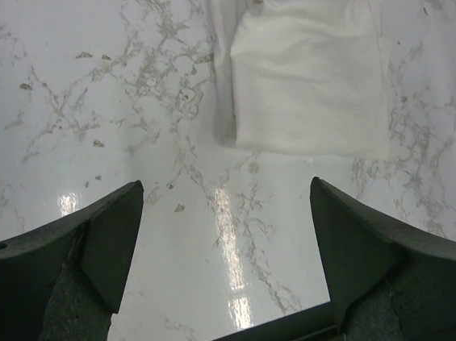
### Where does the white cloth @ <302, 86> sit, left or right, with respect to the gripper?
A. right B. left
A. right

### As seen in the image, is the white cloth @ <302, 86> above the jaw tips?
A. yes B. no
A. yes

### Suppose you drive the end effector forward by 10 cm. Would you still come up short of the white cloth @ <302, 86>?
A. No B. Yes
B. Yes

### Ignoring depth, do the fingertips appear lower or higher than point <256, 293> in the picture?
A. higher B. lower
A. higher

